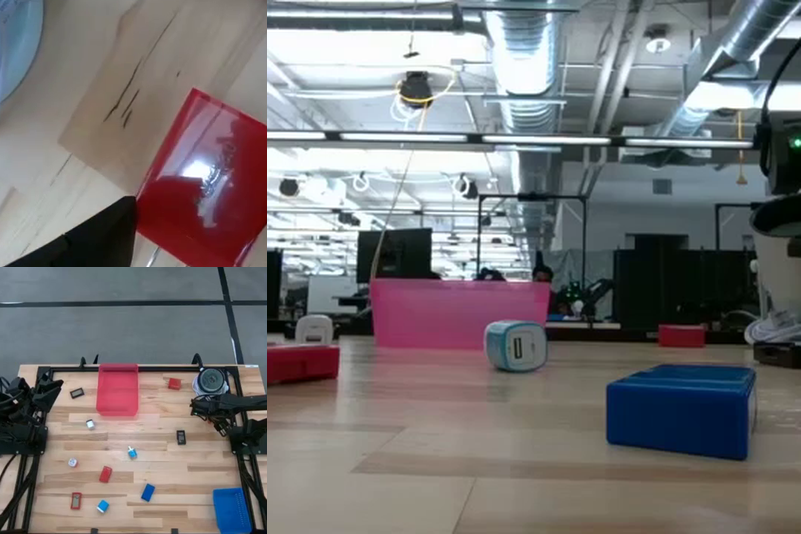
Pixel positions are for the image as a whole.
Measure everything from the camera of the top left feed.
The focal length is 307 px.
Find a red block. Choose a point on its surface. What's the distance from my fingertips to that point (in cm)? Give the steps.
Where the fingertips would meet: at (208, 209), depth ≈ 10.9 cm
Red block: at (222, 190), depth ≈ 10.5 cm
Ahead = object depth - fingertip depth = 10.5 - 10.9 = -0.4 cm
Right of the fingertips ≈ 0.4 cm
Down from the fingertips ≈ -0.7 cm
Straight-line distance = √(ahead² + right² + down²) = √((-0.4)² + 0.4² + (-0.7)²) = 0.9 cm
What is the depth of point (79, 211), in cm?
14.7
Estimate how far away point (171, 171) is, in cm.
10.8
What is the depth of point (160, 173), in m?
0.11
